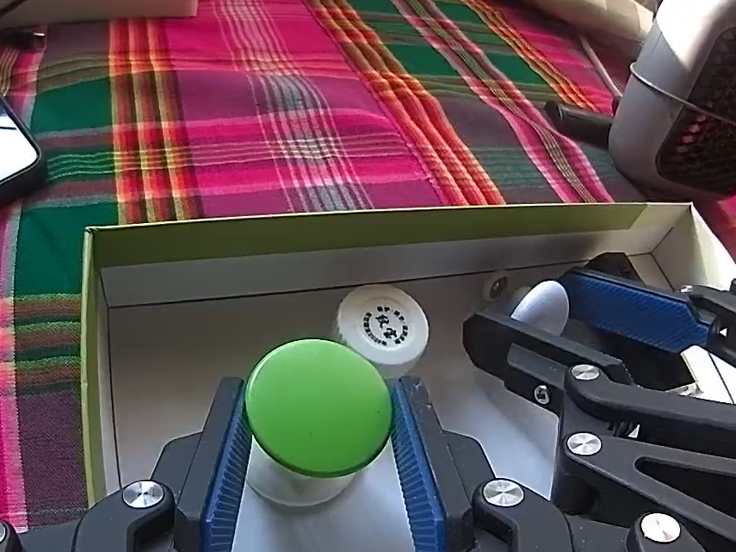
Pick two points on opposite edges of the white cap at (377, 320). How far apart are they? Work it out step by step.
True size ≈ 2.6 cm
Opposite edges: (346, 295), (420, 355)
Size in pixels = √((420 - 346)² + (355 - 295)²) = 95 px
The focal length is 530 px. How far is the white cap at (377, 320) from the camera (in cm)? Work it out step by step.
Depth = focal length × true size / size in pixels = 530 × 2.6 / 95 = 14.5 cm
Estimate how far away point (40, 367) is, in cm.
13.5
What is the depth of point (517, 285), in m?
0.188
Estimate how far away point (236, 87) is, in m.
0.231
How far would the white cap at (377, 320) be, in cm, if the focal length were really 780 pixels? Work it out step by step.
Depth = focal length × true size / size in pixels = 780 × 2.6 / 95 = 21.3 cm
